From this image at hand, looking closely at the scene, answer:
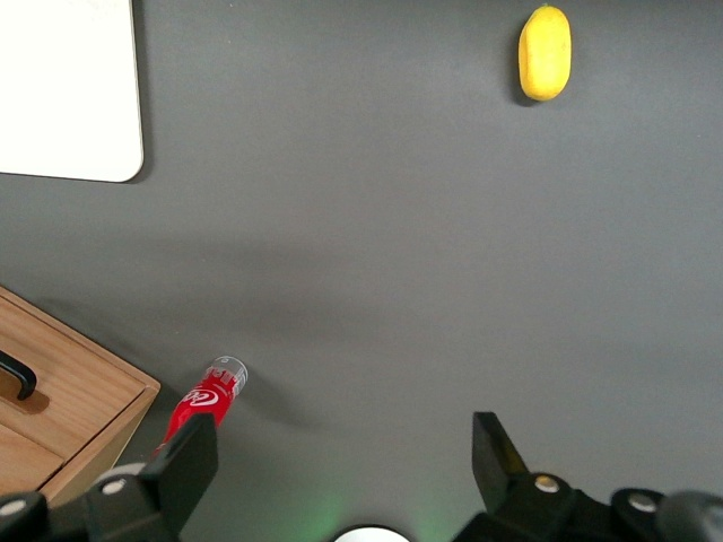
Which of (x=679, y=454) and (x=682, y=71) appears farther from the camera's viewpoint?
(x=679, y=454)

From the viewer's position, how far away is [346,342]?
1.879ft

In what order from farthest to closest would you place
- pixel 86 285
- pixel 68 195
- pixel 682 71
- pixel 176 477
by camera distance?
pixel 86 285
pixel 68 195
pixel 682 71
pixel 176 477

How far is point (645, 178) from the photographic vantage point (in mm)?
492

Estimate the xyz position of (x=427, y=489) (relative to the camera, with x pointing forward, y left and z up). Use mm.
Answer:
(639, -90, -322)

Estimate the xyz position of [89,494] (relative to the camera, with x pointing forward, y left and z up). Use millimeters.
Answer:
(93, 60, -48)

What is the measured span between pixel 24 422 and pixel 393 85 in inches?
20.74

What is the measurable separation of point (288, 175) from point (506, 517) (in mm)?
472

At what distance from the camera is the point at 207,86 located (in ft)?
1.587

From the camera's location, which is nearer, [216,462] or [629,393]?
[216,462]

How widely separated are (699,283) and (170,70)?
67.2 centimetres

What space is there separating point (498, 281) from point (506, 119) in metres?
0.191

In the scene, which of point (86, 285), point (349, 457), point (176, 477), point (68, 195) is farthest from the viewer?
point (349, 457)

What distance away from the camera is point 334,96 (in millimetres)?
481

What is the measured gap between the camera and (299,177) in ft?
1.672

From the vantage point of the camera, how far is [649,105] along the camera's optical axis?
1.537 feet

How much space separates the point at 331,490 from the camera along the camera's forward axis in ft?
2.127

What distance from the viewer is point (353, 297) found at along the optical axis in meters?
0.553

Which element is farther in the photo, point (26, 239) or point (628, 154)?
point (26, 239)

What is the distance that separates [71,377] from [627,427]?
0.724 m

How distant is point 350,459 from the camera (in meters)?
0.629

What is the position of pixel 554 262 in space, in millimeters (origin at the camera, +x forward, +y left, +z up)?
(527, -227, 11)

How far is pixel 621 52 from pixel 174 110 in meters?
0.492
